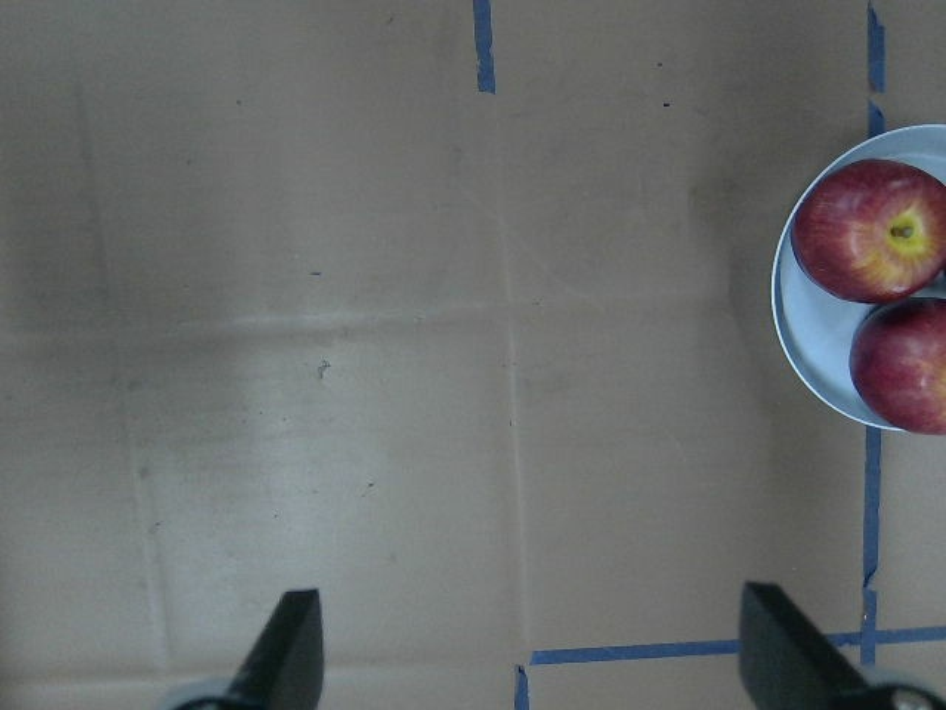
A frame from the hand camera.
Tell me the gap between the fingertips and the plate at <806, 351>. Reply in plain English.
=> About 13.2 in from the plate at <806, 351>.
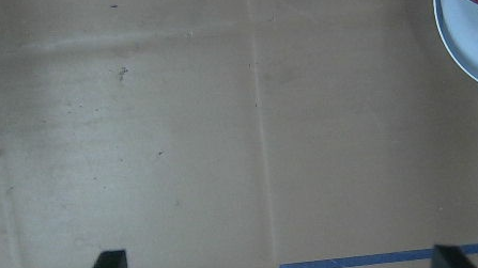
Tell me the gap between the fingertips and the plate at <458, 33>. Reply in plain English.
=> About 13.8 in from the plate at <458, 33>.
